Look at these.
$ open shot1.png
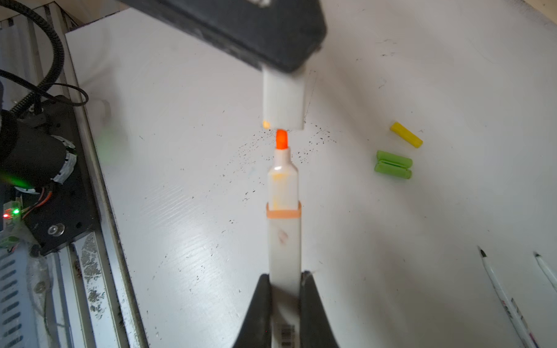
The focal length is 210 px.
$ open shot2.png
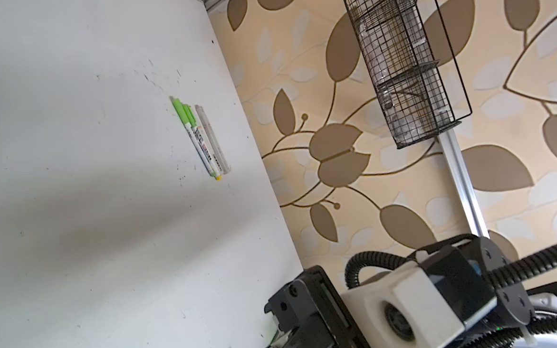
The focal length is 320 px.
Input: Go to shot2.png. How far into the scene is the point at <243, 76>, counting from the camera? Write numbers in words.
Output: eighty-eight centimetres
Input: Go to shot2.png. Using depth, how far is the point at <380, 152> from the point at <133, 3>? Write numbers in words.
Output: fifty-nine centimetres
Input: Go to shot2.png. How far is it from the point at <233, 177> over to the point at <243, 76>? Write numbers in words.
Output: thirty-four centimetres
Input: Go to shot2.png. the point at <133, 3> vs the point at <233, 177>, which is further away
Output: the point at <233, 177>
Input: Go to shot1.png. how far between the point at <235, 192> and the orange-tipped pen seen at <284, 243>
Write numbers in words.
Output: eighteen centimetres
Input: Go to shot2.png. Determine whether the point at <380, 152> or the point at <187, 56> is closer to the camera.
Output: the point at <187, 56>
